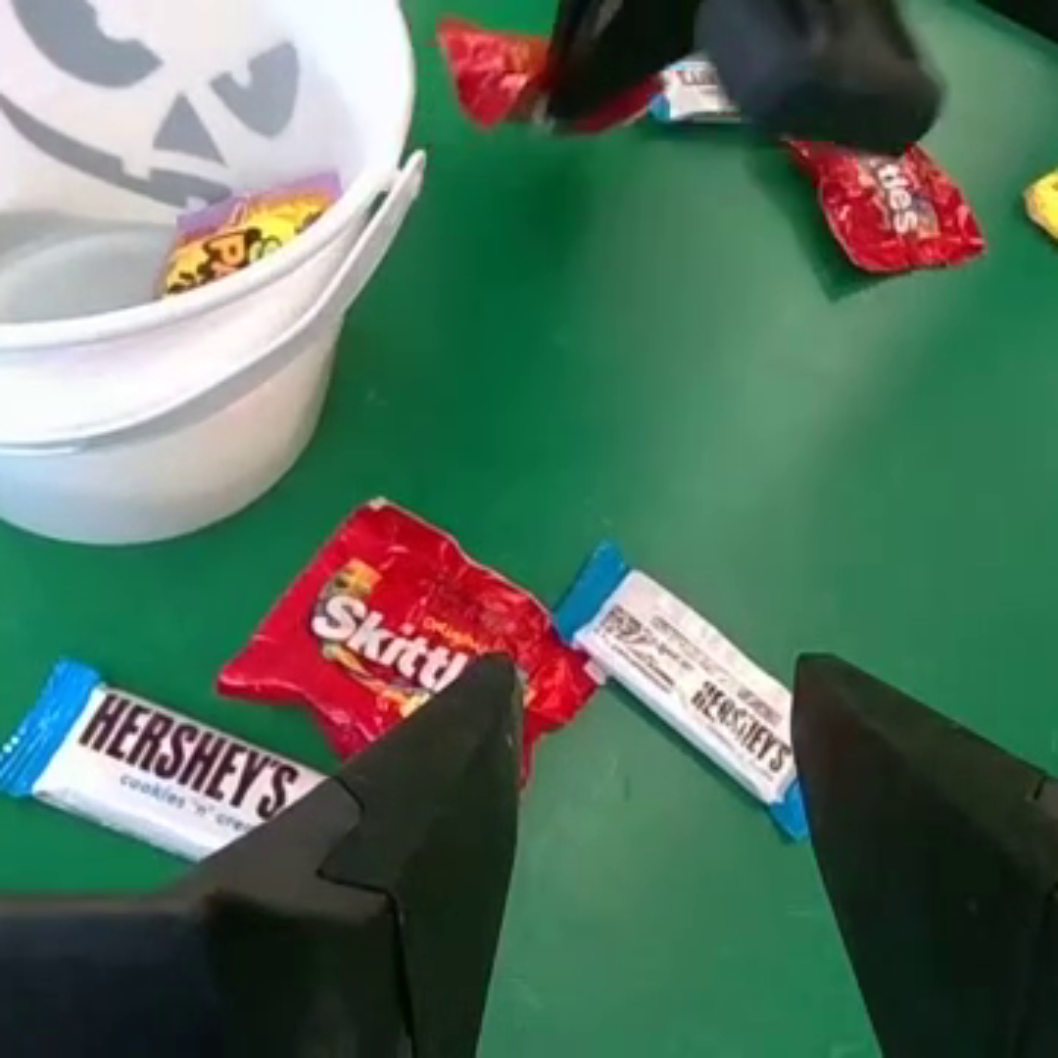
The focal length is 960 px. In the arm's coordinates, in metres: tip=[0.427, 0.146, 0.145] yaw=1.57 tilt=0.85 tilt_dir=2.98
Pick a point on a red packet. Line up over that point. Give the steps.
Red packet: pixel (386, 627)
Going straight down, the gripper lands at: (515, 885)
Error right in the image ~ -0.038 m
Error up in the image ~ 0.063 m
Image right, in the arm's axes = (cos(yaw), sin(yaw)) = (cos(1.57), sin(1.57)) = (0.001, 1.000)
Image up, in the arm's axes = (-sin(yaw), cos(yaw)) = (-1.000, 0.001)
Move = error right * image right + error up * image up = -0.038 * (0.001, 1.000) + 0.063 * (-1.000, 0.001) = (-0.063, -0.038) m
New position = tip + move = (0.427, 0.146) + (-0.063, -0.038) = (0.364, 0.108) m
Distance to move = sqrt((-0.063)**2 + (-0.038)**2) = 0.074 m
Lined up before the move (within 0.02 m)? 0.074 >= 0.02, so no
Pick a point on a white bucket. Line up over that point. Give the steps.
White bucket: pixel (48, 295)
Going straight down, the gripper lands at: (515, 885)
Error right in the image ~ -0.145 m
Error up in the image ~ 0.159 m
Image right, in the arm's axes = (cos(yaw), sin(yaw)) = (cos(1.57), sin(1.57)) = (0.001, 1.000)
Image up, in the arm's axes = (-sin(yaw), cos(yaw)) = (-1.000, 0.001)
Move = error right * image right + error up * image up = -0.145 * (0.001, 1.000) + 0.159 * (-1.000, 0.001) = (-0.159, -0.145) m
New position = tip + move = (0.427, 0.146) + (-0.159, -0.145) = (0.268, 0.001) m
Distance to move = sqrt((-0.159)**2 + (-0.145)**2) = 0.215 m
Lined up before the move (within 0.02 m)? 0.215 >= 0.02, so no
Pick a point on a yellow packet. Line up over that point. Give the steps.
Yellow packet: pixel (242, 236)
Going straight down, the gripper lands at: (515, 885)
Error right in the image ~ -0.087 m
Error up in the image ~ 0.162 m
Image right, in the arm's axes = (cos(yaw), sin(yaw)) = (cos(1.57), sin(1.57)) = (0.001, 1.000)
Image up, in the arm's axes = (-sin(yaw), cos(yaw)) = (-1.000, 0.001)
Move = error right * image right + error up * image up = -0.087 * (0.001, 1.000) + 0.162 * (-1.000, 0.001) = (-0.162, -0.087) m
New position = tip + move = (0.427, 0.146) + (-0.162, -0.087) = (0.265, 0.059) m
Distance to move = sqrt((-0.162)**2 + (-0.087)**2) = 0.184 m
Lined up before the move (within 0.02 m)? 0.184 >= 0.02, so no
